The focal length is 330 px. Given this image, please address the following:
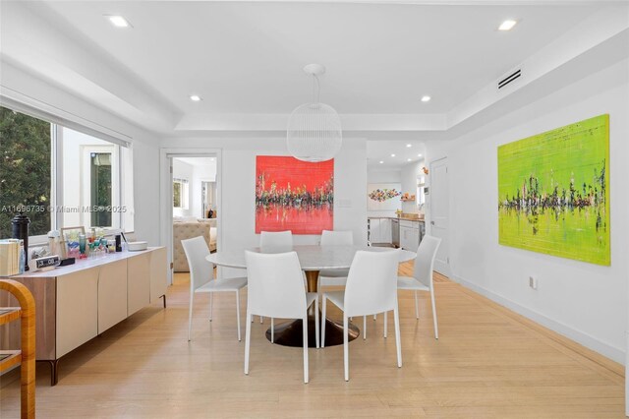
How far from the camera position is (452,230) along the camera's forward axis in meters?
5.12

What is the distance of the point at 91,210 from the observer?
145 inches

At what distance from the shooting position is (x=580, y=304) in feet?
9.22

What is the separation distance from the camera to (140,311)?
3797mm

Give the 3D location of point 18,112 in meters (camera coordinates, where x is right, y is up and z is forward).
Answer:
(-2.39, 0.78, 2.66)

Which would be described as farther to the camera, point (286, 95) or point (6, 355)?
point (286, 95)

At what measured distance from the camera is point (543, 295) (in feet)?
10.6

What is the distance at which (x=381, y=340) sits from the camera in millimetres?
2887

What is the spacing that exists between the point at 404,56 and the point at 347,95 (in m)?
1.06

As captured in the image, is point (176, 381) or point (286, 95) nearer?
point (176, 381)

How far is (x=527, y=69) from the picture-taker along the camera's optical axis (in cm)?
288

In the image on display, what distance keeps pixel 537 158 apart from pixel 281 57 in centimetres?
267

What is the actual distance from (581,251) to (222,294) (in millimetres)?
3992

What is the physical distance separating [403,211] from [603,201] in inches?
308

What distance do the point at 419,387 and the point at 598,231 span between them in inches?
75.3

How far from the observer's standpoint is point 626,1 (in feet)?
5.41

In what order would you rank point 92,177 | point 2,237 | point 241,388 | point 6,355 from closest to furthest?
point 6,355 → point 241,388 → point 2,237 → point 92,177

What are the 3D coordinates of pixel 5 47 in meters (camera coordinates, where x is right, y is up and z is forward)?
(-2.03, 1.06, 2.17)

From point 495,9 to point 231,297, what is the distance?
4021 millimetres

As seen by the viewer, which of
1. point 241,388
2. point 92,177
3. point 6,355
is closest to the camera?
point 6,355

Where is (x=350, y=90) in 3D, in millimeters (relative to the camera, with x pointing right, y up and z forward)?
(399, 1318, 3674)

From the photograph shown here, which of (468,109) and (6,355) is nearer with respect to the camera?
(6,355)

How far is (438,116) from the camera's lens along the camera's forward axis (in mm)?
4598
